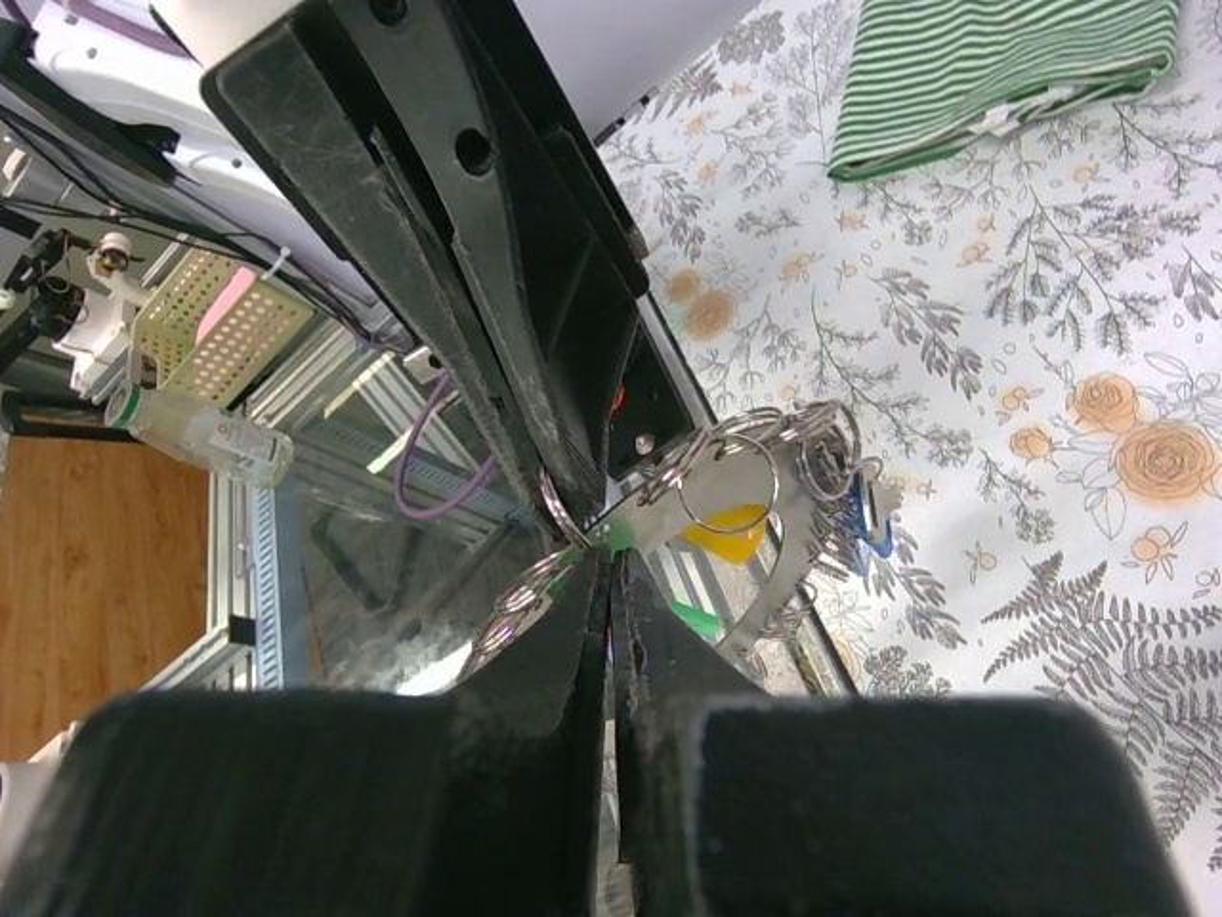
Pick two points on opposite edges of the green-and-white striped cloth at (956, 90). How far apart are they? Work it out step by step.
Physical size ~ 17.8 cm
Edge pixels: (846, 90), (1144, 90)
Size in the image = 1144 - 846 = 298 px
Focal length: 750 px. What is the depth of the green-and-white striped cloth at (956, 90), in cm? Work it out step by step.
Distance from the camera = focal length * physical size / size in the image = 750 * 17.8 / 298 = 44.8 cm
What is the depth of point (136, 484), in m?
2.127
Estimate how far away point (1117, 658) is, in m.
0.330
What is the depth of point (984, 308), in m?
0.421
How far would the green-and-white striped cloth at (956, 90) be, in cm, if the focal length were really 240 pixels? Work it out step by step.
Distance from the camera = focal length * physical size / size in the image = 240 * 17.8 / 298 = 14.3 cm
